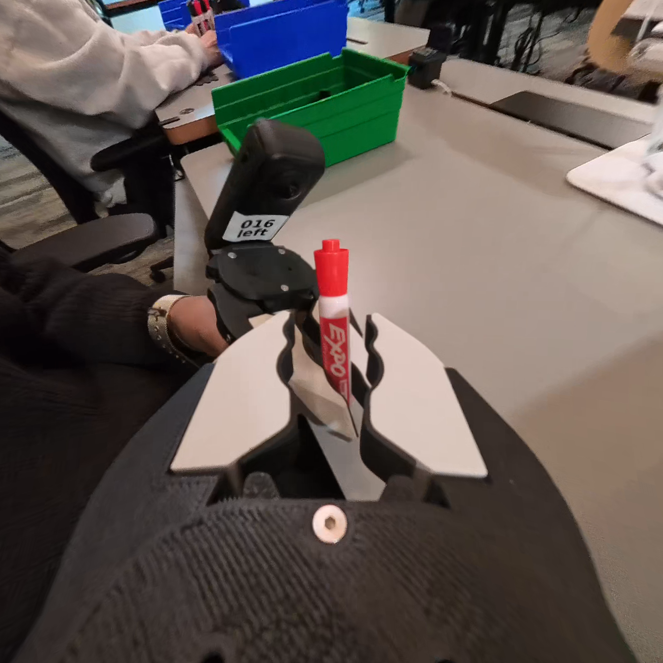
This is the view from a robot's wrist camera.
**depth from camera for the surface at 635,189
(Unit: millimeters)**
The surface at 635,189 sits about 365 mm away.

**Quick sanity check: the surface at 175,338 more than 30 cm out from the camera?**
No.

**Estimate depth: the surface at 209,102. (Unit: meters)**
Approximately 0.648 m.

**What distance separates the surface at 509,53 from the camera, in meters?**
The surface at 509,53 sits about 2.371 m away.

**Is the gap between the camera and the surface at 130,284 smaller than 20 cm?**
No.

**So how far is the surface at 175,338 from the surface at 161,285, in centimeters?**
Best guess: 140.9 cm.

